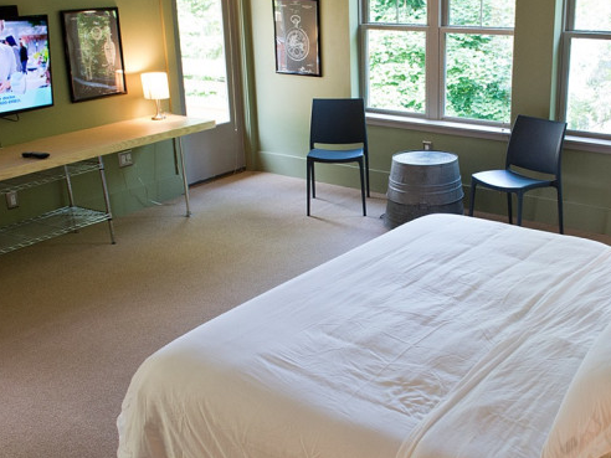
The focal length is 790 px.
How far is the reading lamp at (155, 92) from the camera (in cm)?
587.9
